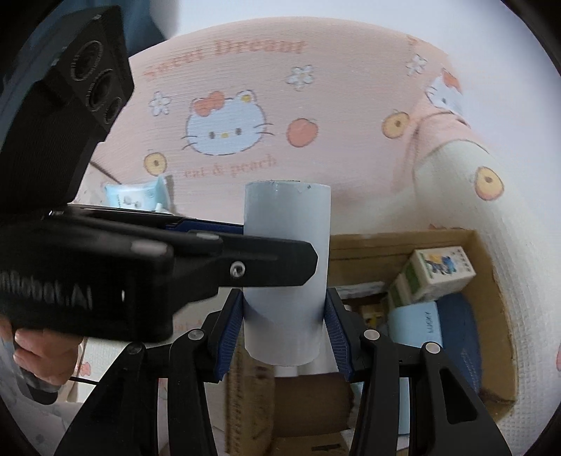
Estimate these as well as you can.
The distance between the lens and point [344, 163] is 18 in.
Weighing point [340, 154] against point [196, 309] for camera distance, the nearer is point [196, 309].
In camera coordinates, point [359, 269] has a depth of 9 in.
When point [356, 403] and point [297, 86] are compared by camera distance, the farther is point [297, 86].
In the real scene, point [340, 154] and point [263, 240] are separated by 17 in, point to point.
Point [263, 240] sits 3 in from the camera.
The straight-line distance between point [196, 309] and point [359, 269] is 12 in.
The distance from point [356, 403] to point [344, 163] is 18 in.
